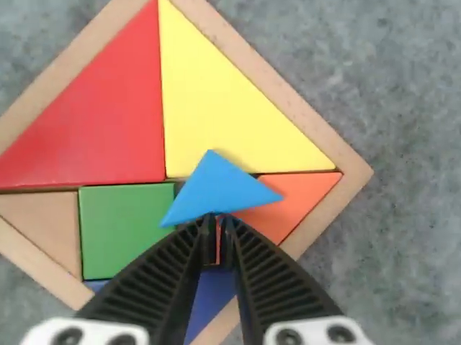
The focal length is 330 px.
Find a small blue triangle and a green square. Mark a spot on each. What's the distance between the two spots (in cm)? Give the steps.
Small blue triangle: pixel (216, 187), depth ≈ 13.1 cm
Green square: pixel (127, 226), depth ≈ 13.1 cm
Gap in the image plane ≈ 3.9 cm
Depth gap = 13.1 - 13.1 = 0.0 cm
Total distance = √(gap in the image plane² + depth gap²) = √(3.9² + 0.0²) = 3.9 cm
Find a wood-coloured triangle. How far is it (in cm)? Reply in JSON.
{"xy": [40, 223], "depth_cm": 12.8}
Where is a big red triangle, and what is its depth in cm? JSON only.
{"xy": [101, 122], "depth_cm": 12.7}
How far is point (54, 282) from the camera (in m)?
0.131
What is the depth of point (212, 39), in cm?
12.9
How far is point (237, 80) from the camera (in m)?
0.131
